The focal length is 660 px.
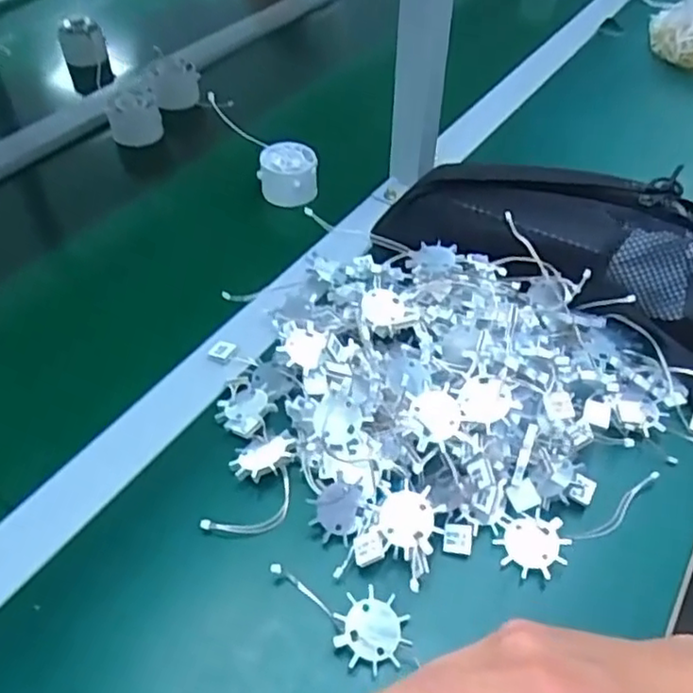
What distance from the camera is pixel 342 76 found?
935mm

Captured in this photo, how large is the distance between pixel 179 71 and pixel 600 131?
470 mm

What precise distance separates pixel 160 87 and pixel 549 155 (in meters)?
0.433

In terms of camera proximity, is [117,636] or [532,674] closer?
[532,674]

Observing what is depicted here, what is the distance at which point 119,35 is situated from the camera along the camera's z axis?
104.0 cm

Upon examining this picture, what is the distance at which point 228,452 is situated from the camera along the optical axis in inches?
16.07

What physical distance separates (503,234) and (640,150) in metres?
0.390

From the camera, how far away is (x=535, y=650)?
26.7 cm

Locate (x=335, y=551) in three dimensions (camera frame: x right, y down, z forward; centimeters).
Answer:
(-0.6, 11.5, 36.9)

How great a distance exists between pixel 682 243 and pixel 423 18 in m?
0.299

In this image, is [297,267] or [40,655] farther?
[297,267]

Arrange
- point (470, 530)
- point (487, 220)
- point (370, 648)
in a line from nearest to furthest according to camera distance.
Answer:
1. point (370, 648)
2. point (470, 530)
3. point (487, 220)

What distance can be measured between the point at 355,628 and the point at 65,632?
0.155 meters

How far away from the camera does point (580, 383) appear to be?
1.342 feet

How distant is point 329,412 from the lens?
0.385 meters

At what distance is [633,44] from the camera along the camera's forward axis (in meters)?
0.812

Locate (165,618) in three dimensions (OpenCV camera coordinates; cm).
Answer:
(-9.9, 15.0, 36.1)

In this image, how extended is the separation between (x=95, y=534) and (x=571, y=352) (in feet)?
1.077

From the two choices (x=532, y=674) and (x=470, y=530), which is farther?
(x=470, y=530)

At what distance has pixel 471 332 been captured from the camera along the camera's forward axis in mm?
423

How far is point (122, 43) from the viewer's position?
3.454ft

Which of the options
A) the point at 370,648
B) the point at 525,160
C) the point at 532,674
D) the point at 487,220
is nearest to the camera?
the point at 532,674

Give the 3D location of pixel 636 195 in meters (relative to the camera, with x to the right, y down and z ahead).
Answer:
(0.210, -0.109, 0.473)
